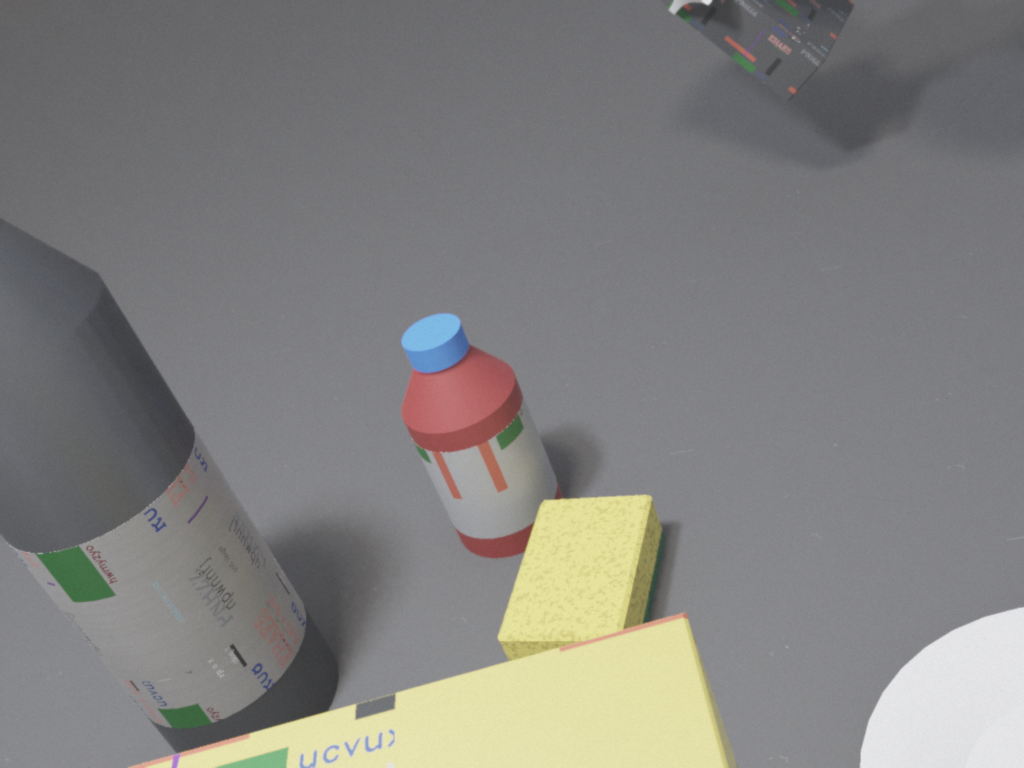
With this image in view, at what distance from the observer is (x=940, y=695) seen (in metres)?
0.433

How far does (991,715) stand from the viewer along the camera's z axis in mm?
428

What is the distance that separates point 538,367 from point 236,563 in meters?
0.283

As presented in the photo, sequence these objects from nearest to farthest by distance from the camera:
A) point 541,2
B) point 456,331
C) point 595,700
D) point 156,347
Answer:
point 595,700
point 456,331
point 156,347
point 541,2

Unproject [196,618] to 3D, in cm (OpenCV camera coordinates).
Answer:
(-13.4, 9.9, 47.6)

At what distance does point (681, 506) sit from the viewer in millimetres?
578

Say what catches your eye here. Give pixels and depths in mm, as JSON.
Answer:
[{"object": "bottle", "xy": [475, 438], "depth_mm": 544}]

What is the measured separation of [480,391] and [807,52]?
333mm

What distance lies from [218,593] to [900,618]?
0.959 feet

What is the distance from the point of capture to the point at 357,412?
2.444 ft

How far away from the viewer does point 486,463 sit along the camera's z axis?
55.3 cm

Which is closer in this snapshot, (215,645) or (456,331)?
(215,645)

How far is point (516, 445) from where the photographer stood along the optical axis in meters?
0.558

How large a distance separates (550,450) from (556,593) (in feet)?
0.482

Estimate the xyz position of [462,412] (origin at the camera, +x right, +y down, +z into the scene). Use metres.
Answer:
(-0.024, 0.014, 0.539)

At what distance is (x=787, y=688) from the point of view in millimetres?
472

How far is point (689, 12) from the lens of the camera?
0.721 metres

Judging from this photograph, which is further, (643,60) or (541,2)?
(541,2)
